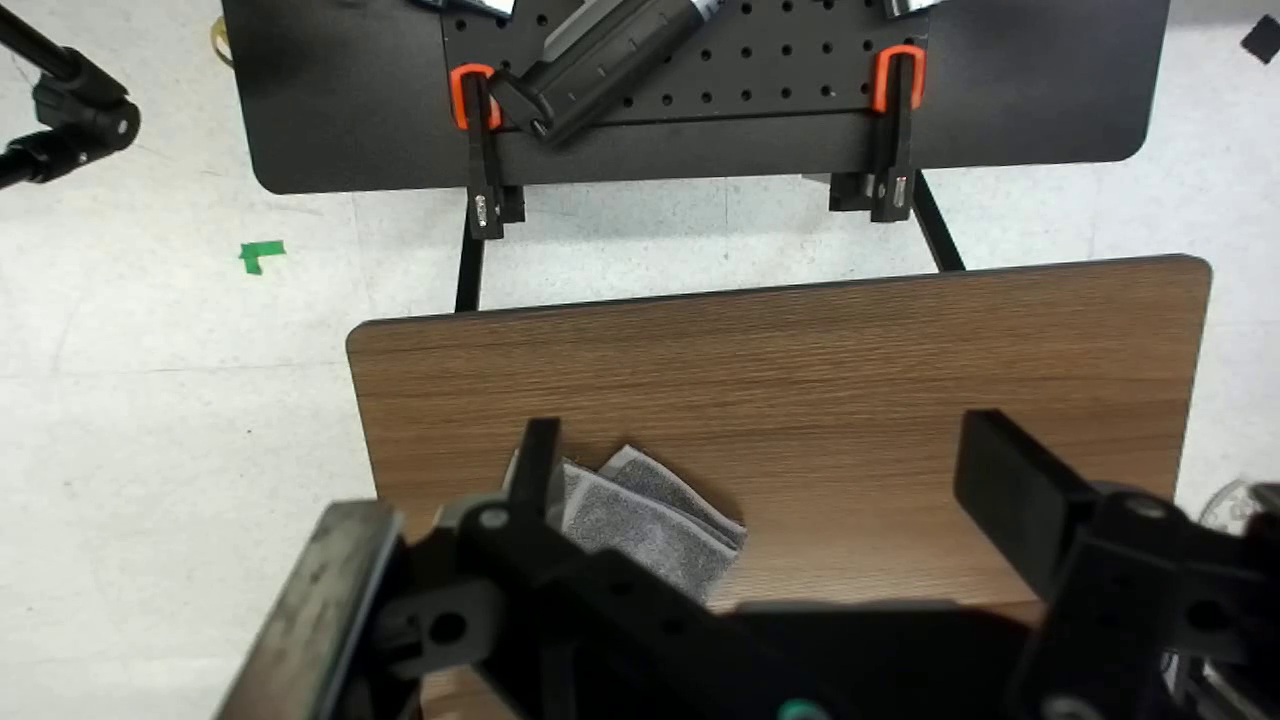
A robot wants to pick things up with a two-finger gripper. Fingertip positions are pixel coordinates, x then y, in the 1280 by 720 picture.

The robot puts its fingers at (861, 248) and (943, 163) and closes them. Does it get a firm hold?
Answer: No

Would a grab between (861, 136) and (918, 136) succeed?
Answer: Yes

